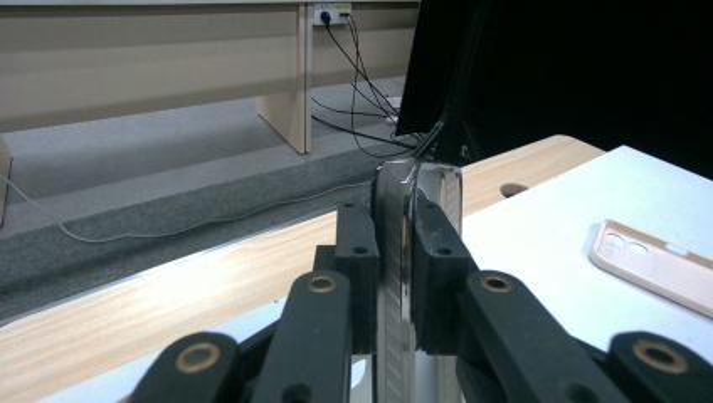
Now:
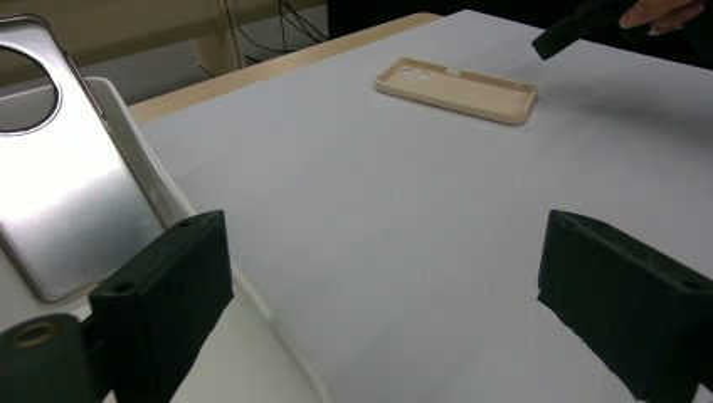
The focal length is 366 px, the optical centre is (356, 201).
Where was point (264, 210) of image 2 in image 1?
out of view
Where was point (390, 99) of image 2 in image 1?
[619, 285]
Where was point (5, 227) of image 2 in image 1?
out of view
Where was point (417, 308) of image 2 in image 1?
out of view
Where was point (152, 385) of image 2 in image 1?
on the gripper
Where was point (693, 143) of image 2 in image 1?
out of view
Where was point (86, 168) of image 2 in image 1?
out of view
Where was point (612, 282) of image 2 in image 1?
on the gripper
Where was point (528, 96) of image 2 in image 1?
out of view
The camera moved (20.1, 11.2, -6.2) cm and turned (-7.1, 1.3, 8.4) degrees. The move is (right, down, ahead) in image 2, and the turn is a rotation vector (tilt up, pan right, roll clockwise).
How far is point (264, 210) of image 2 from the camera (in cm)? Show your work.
In image 1: out of view, so can't triangulate
Depth: about 28.1 cm
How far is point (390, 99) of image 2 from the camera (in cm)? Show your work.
In image 1: (619, 285)
Lens distortion: small
Without the rotation = (619, 285) rotated by (7.1, -1.3, -8.4) degrees = (609, 200)
Shift in x = 609 - 390 = 219 px
Pixels from centre = 609 - 356 = 253 px
Depth = (focal length * move right - pixels from centre * move ahead) / shift = (366 * 20.1 - 253 * (-6.2)) / 219 = (7356.6 - (-1568.6)) / 219 = 8925.2 / 219 = 40.8 cm
